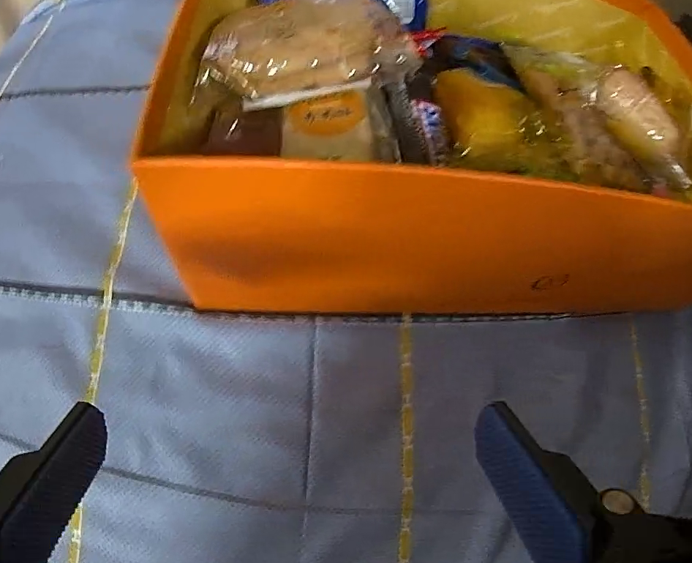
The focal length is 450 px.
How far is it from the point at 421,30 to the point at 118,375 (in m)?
0.280

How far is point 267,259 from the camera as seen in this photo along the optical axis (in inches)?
6.88

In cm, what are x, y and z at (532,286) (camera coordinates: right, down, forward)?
(9.2, 0.2, 20.7)

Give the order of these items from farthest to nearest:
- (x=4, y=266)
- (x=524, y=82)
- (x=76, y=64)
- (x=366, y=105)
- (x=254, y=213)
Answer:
(x=76, y=64), (x=524, y=82), (x=4, y=266), (x=366, y=105), (x=254, y=213)

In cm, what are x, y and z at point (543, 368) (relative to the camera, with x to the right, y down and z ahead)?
(11.1, 4.8, 23.2)

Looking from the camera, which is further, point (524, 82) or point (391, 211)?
point (524, 82)

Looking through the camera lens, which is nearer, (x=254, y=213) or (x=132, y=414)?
(x=254, y=213)

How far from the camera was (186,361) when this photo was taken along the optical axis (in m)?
0.209

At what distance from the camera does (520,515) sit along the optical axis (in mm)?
84

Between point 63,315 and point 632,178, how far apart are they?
320mm

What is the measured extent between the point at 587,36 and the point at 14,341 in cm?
46.0

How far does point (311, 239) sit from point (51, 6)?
421mm

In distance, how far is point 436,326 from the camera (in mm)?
234

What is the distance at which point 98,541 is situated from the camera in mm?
165

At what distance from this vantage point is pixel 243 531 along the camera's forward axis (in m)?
0.179

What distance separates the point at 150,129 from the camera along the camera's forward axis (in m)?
0.128

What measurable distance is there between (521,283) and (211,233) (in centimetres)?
14.1

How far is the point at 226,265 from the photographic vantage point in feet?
0.584

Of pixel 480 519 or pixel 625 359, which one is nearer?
pixel 480 519

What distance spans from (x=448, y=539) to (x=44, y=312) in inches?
9.58

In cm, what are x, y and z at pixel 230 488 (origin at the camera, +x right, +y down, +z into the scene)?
(-5.1, 9.6, 18.7)

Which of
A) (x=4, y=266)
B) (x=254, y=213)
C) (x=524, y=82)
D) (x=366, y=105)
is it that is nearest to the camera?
(x=254, y=213)

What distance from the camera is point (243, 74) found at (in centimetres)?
16.9
